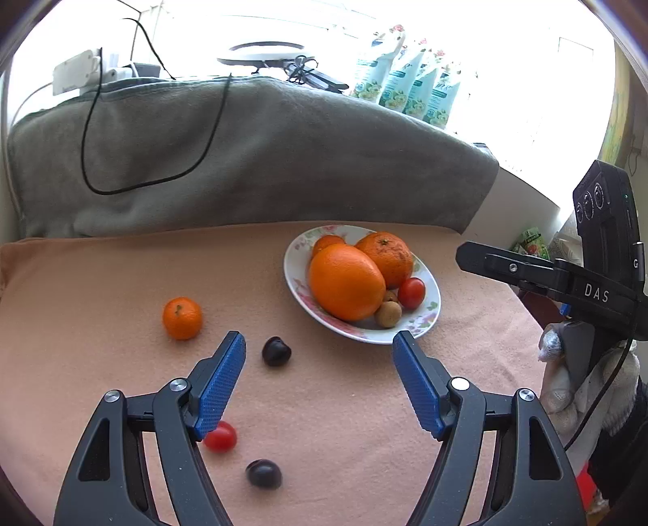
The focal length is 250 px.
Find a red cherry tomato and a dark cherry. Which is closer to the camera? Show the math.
Red cherry tomato: at (412, 289), depth: about 24.7 cm
Dark cherry: at (275, 353), depth: about 19.1 cm
Compare the depths: 19.1 < 24.7
Closer: dark cherry
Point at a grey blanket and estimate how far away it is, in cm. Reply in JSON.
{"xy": [291, 152], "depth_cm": 25.1}
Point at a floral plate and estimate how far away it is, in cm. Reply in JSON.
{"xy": [419, 320], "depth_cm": 23.8}
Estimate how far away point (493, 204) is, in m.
0.471
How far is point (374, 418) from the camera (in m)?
0.173
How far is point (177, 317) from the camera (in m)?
0.177
